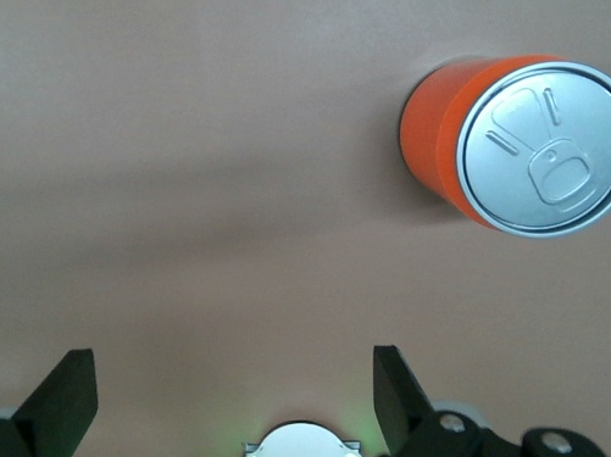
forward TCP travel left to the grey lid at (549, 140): 27.4 centimeters.
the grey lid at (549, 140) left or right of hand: Right.
